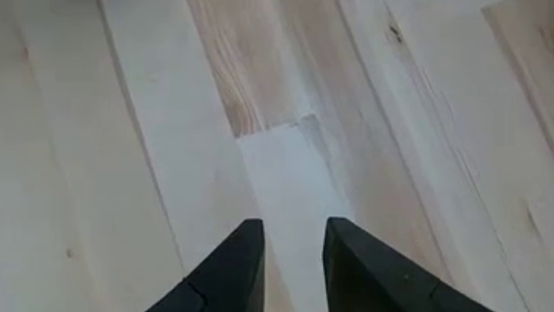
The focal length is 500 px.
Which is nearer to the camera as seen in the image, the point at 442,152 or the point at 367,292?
the point at 367,292

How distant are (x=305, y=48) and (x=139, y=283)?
0.481 feet

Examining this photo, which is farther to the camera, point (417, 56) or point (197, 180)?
point (417, 56)

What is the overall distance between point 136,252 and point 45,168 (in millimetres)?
62

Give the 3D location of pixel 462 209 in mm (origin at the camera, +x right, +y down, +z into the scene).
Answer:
(93, 27, 258)

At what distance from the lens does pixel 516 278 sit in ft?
0.829

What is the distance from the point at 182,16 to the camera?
0.870 ft

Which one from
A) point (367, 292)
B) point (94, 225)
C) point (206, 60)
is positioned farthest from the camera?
point (206, 60)

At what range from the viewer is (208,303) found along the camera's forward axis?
0.217 feet

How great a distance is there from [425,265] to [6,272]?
20.2 centimetres

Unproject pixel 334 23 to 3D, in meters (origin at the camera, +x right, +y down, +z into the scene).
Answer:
(0.031, -0.071, 0.273)

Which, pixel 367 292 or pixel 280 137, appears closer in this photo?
pixel 367 292

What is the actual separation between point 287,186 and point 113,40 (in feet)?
0.389

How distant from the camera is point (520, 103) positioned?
0.273 meters

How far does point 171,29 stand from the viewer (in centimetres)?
26.3

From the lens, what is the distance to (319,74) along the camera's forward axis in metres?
0.266

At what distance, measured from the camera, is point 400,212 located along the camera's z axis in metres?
0.254

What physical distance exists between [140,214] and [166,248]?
2.1 centimetres

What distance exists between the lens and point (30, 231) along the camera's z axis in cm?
23.4

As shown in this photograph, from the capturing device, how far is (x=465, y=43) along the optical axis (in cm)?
27.8

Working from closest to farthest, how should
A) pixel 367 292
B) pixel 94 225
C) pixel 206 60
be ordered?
pixel 367 292, pixel 94 225, pixel 206 60

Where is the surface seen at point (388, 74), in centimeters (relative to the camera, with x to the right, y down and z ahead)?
(5.9, -4.3, 26.9)

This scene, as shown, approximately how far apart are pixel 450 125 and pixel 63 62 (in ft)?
0.668
